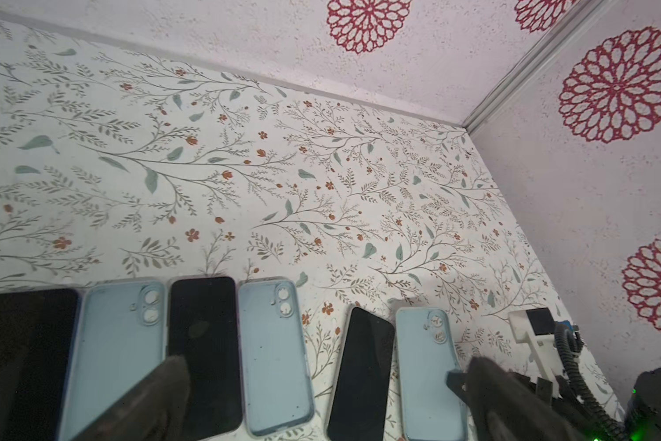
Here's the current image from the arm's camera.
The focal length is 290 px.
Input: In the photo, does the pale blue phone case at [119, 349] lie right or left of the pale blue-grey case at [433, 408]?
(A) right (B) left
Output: (B)
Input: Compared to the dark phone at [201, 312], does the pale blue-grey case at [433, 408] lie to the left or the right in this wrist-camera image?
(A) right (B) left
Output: (A)
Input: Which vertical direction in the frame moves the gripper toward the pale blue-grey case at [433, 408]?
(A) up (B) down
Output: (B)
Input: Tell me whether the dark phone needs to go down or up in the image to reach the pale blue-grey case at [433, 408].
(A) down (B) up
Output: (A)
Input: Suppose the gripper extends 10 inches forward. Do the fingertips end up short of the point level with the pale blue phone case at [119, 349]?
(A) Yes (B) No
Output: (B)
